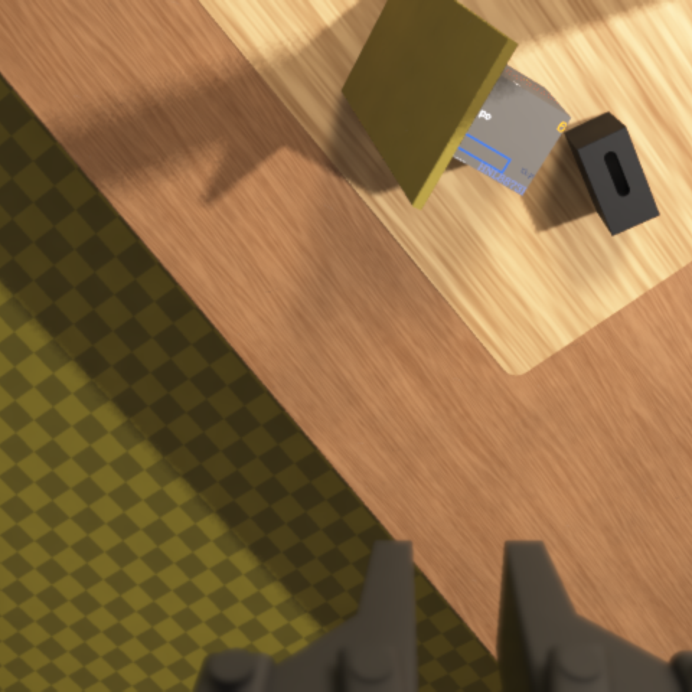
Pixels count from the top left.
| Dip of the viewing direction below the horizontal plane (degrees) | 65 deg |
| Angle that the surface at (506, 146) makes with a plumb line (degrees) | 90 deg |
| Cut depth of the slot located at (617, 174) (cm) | 1.3cm |
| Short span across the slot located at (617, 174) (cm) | 0.9cm |
